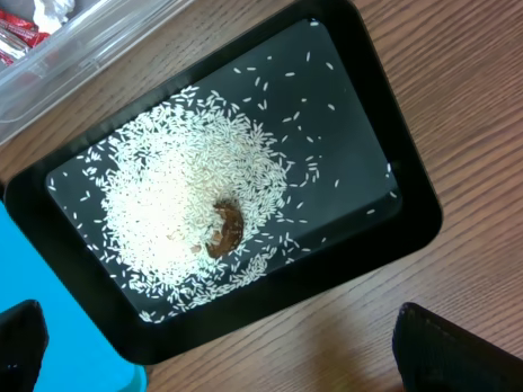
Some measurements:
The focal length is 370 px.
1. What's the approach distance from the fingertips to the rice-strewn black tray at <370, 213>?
7.3 inches
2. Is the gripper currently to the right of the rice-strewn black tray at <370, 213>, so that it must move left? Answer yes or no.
No
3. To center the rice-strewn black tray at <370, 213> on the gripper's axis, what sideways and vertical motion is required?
4.8 inches right, 2.7 inches down
